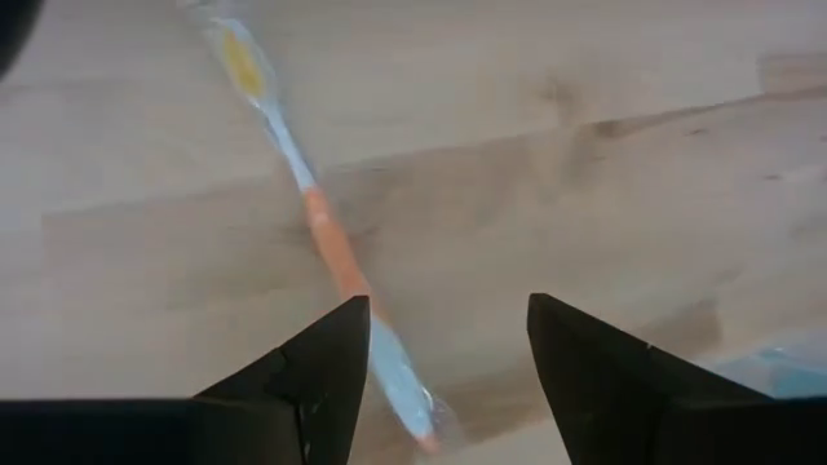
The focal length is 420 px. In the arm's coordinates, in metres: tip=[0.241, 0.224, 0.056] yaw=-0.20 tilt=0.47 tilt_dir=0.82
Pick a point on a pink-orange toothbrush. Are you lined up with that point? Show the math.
Pink-orange toothbrush: pixel (317, 221)
Where the gripper would land: (398, 290)
Gap right in the picture ≈ -0.034 m
Gap up in the picture ≈ 0.028 m
Picture right, in the arm's axes = (cos(yaw), sin(yaw)) = (cos(-0.20), sin(-0.20)) = (0.980, -0.199)
Picture up, in the arm's axes = (-sin(yaw), cos(yaw)) = (0.199, 0.980)
Move = gap right × picture right + gap up × picture up = -0.034 × (0.980, -0.199) + 0.028 × (0.199, 0.980) = (-0.028, 0.034) m
New position = tip + move = (0.241, 0.224) + (-0.028, 0.034) = (0.213, 0.258) m
Length of the move = √((-0.028)² + 0.034²) = 0.044 m
Lined up (within 0.02 m)? 0.044 ≥ 0.02, so no
